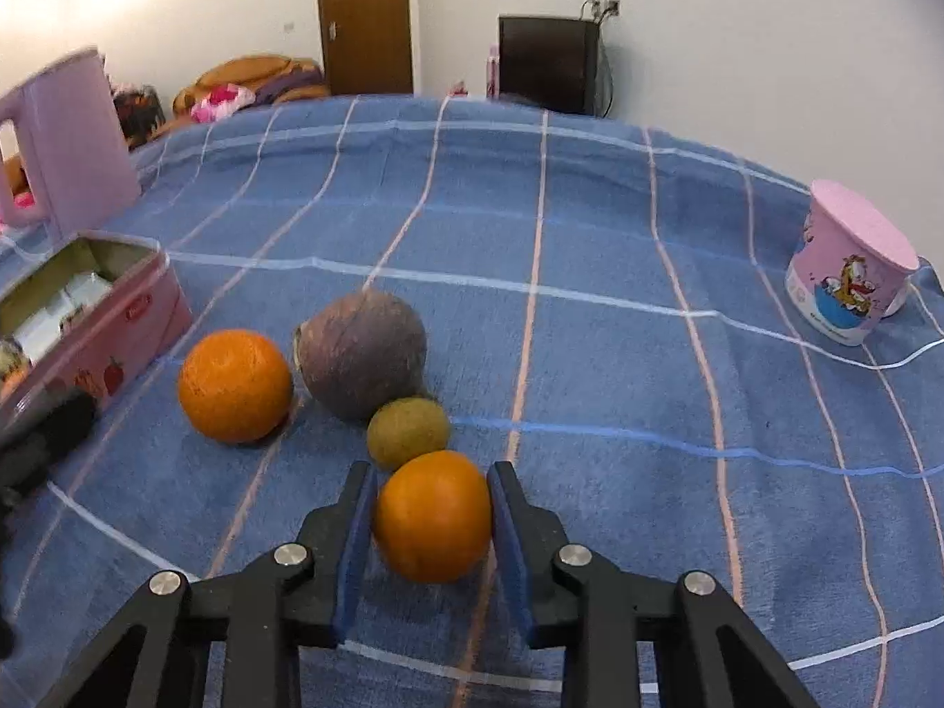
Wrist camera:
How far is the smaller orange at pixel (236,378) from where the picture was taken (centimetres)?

14.2 centimetres

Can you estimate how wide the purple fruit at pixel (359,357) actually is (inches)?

1.9 inches

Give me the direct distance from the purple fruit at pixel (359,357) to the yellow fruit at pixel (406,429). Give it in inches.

1.1 inches

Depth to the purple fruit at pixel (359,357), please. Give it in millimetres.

139 millimetres

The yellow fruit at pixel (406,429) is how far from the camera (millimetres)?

136 millimetres

